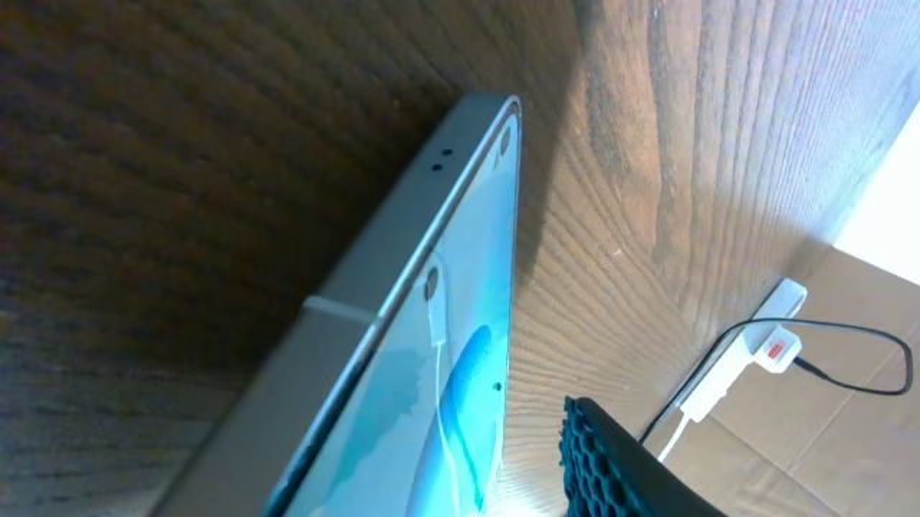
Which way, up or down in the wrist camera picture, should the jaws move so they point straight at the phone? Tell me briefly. From the wrist cam's viewpoint, getting the tool on the phone means going up.
